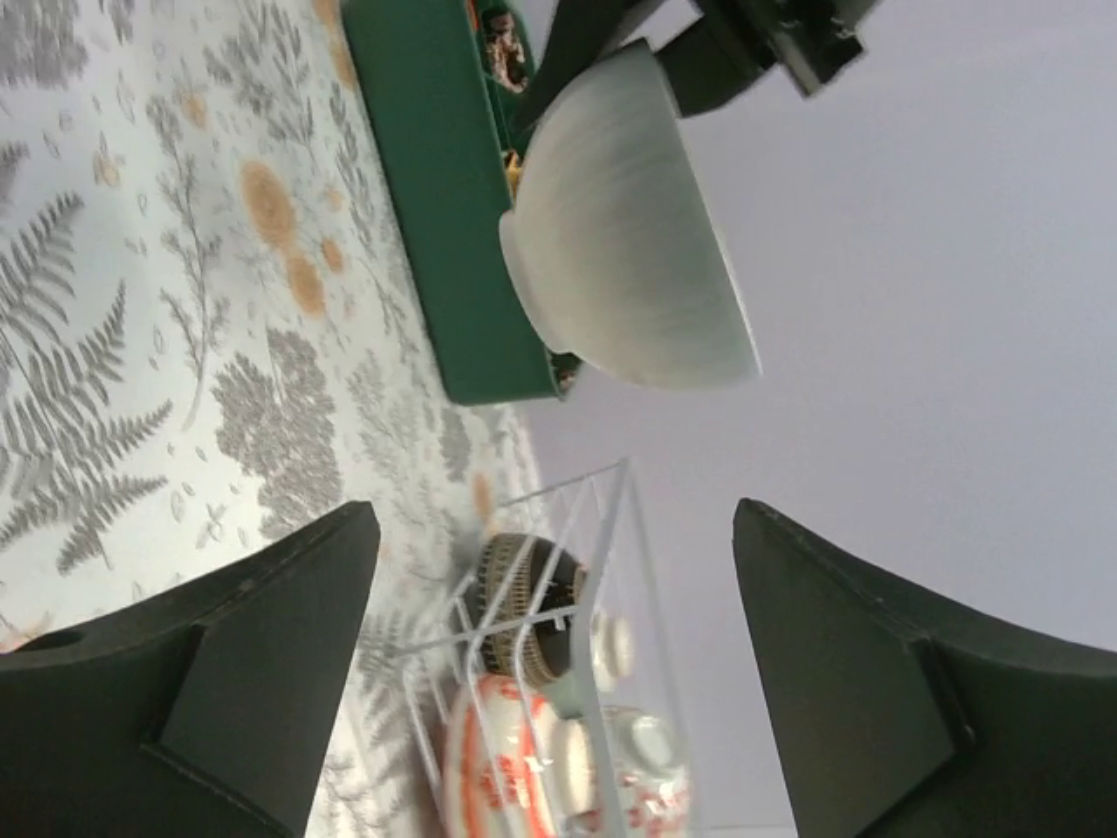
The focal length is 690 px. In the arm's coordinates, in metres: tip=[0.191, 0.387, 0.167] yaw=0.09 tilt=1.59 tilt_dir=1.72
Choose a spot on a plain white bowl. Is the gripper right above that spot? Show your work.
Plain white bowl: pixel (615, 257)
Going straight down, the gripper lands at: (21, 610)
Offset right in the image ≈ -0.010 m (as if seen from straight overhead; perspective puts the point's pixel right of the landing spot)
Offset up in the image ≈ 0.076 m
Image right, in the arm's axes = (cos(yaw), sin(yaw)) = (cos(0.09), sin(0.09)) = (0.996, 0.090)
Image up, in the arm's axes = (-sin(yaw), cos(yaw)) = (-0.090, 0.996)
Move = offset right × image right + offset up × image up = -0.010 × (0.996, 0.090) + 0.076 × (-0.090, 0.996) = (-0.017, 0.075) m
Target = tip + move = (0.191, 0.387) + (-0.017, 0.075) = (0.174, 0.462) m
Length of the move = √((-0.017)² + 0.075²) = 0.077 m
Lined up (within 0.02 m)? 0.077 ≥ 0.02, so no
